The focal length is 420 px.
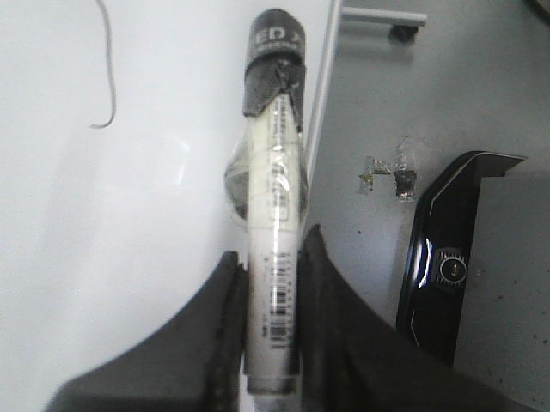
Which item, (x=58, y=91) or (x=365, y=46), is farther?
(x=365, y=46)

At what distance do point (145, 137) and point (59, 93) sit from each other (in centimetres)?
5.8

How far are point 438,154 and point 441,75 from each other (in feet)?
0.65

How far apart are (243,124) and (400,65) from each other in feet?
2.75

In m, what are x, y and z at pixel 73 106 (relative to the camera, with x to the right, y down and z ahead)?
(-0.119, -0.047, 0.251)

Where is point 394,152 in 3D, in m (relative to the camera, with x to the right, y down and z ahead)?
(0.294, -0.086, 1.043)

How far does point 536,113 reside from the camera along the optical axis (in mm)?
1007

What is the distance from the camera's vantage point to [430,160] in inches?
40.50

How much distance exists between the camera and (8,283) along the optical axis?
0.762ft

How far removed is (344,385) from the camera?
0.07 meters

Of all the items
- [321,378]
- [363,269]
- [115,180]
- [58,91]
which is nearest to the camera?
[321,378]

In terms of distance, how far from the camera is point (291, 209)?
0.389 feet

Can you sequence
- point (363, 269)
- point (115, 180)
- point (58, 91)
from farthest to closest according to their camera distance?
point (363, 269) → point (115, 180) → point (58, 91)

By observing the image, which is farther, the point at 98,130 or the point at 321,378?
the point at 98,130

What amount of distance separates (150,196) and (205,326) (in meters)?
0.22

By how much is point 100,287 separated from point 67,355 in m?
0.04

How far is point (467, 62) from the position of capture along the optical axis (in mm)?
1047

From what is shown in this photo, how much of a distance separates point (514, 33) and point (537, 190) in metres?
0.56

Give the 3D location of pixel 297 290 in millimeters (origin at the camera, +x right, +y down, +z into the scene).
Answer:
(6, 28, 113)

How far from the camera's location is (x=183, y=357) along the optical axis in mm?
68

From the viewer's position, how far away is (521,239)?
677mm

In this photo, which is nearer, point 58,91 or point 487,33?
point 58,91

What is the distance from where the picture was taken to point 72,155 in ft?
0.83
